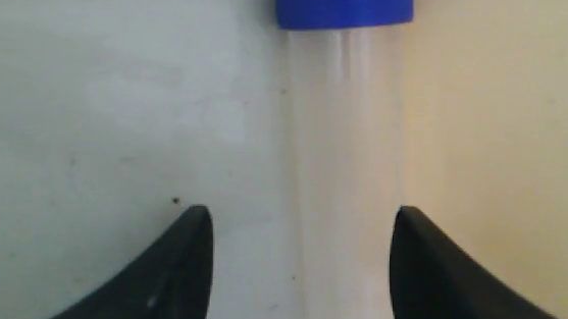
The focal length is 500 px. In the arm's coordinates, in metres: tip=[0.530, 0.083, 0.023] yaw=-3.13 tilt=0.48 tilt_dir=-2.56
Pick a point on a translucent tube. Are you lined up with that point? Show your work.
Translucent tube: pixel (345, 69)
Spot straight below the gripper: (274, 216)
Gap right in the image ≈ 0.013 m
Gap up in the image ≈ 0.041 m
Image right, in the arm's axes = (cos(yaw), sin(yaw)) = (cos(-3.13), sin(-3.13)) = (-1.000, -0.012)
Image up, in the arm's axes = (-sin(yaw), cos(yaw)) = (0.012, -1.000)
Move = gap right · image right + gap up · image up = 0.013 · (-1.000, -0.012) + 0.041 · (0.012, -1.000) = (-0.013, -0.041) m
New position = tip + move = (0.530, 0.083) + (-0.013, -0.041) = (0.517, 0.042) m
Length of the move = √((-0.013)² + (-0.041)²) = 0.043 m
Lined up (within 0.02 m)? 0.043 ≥ 0.02, so no
